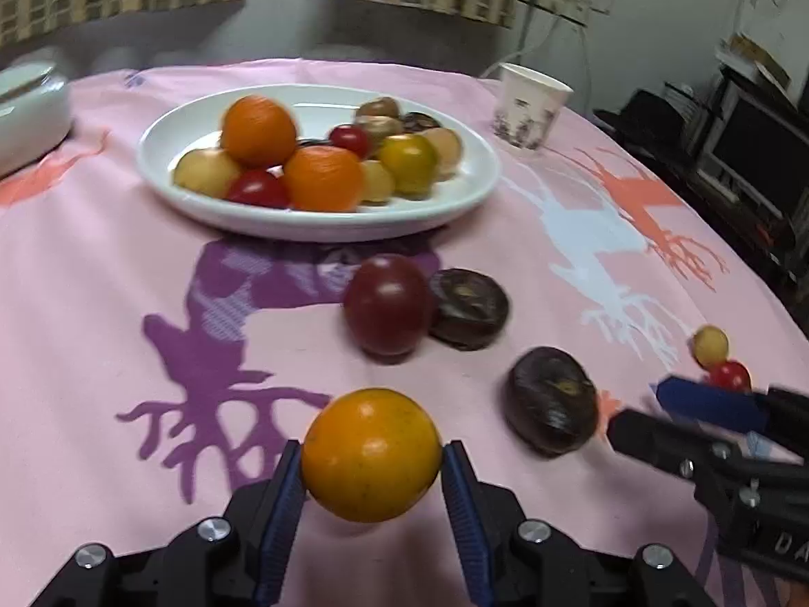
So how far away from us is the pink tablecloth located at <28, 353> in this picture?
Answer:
about 14.9 cm
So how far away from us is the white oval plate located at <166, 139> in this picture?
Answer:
about 26.0 cm
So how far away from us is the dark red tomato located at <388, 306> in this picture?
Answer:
about 16.2 cm
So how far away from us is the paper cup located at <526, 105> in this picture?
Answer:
about 33.0 cm
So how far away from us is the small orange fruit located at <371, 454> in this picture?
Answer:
about 10.0 cm
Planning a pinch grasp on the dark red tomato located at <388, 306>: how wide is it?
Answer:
about 3.7 cm
